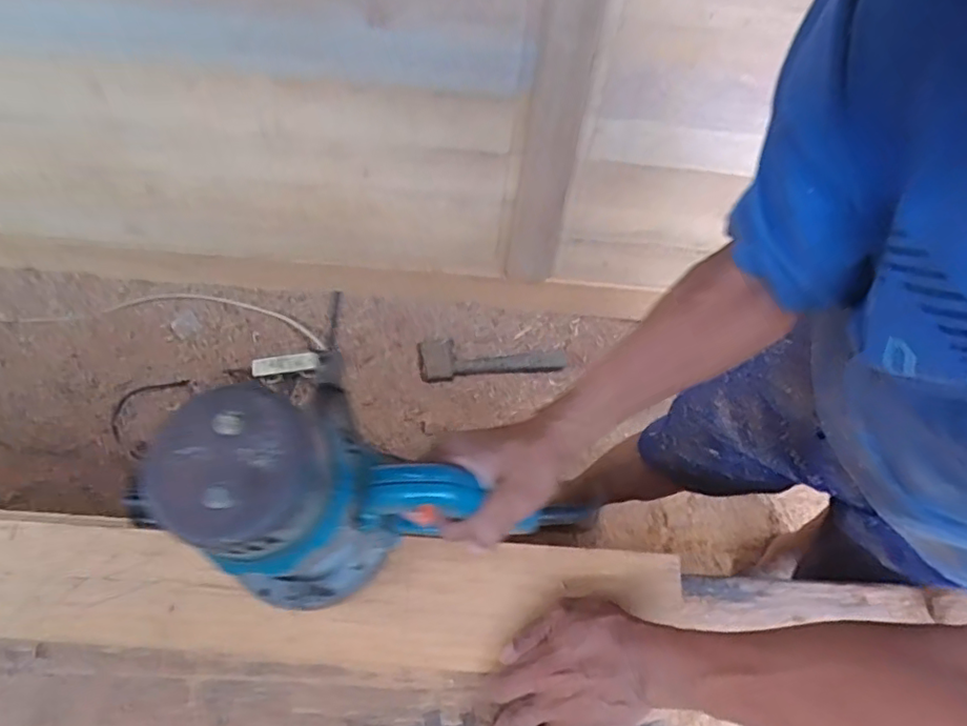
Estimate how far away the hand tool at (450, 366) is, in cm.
137.6
